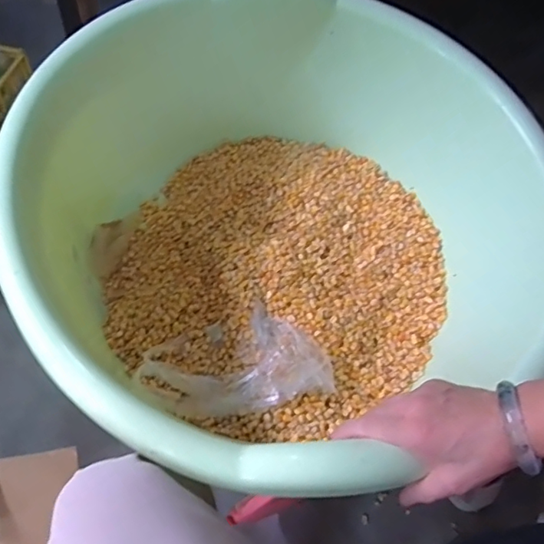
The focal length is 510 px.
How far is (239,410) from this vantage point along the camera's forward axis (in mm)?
552

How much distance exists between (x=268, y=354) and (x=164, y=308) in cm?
13.8

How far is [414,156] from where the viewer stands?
2.373ft

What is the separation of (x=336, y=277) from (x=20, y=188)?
0.404m

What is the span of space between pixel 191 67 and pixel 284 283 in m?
0.350

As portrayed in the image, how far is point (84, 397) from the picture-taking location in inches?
15.41

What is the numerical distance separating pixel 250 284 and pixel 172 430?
0.931 feet

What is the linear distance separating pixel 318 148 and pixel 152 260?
0.300 meters

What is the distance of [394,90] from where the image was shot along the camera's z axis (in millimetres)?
698

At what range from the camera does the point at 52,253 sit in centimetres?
50.8

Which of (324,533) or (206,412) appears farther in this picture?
(324,533)

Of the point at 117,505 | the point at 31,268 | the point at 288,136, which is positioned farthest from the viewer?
the point at 288,136

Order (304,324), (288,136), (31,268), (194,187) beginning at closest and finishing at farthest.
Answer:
(31,268) < (304,324) < (194,187) < (288,136)

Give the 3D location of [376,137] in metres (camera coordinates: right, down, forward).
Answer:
(0.142, -0.184, 0.749)

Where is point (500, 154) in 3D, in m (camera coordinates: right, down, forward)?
(0.257, -0.131, 0.625)

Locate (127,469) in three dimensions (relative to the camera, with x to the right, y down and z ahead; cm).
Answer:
(-11.2, 15.3, 37.4)

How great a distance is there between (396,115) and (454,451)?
1.562ft

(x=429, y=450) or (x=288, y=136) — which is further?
(x=288, y=136)

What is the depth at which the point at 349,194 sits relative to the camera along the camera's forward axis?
0.740 meters

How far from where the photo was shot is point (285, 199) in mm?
733

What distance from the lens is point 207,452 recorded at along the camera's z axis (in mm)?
381

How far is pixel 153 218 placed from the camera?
0.705m
